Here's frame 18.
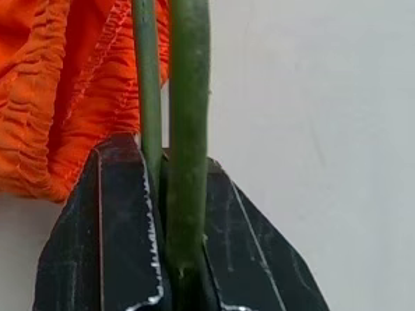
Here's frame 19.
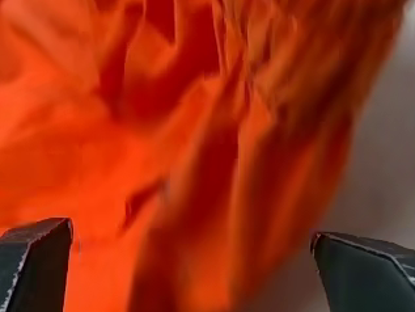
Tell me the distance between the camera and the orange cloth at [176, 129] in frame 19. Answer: 7.0 inches
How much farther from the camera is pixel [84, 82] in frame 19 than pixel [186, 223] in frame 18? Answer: 6.1 inches
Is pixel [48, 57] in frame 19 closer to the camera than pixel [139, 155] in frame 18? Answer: no
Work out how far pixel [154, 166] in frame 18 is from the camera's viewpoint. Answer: 3.0 inches
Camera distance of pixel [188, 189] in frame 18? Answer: 2.5 inches
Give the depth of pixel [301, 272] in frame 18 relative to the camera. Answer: 2.7 inches
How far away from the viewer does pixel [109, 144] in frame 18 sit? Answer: 3.1 inches
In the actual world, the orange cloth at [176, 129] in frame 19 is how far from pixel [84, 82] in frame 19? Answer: 2.5 inches
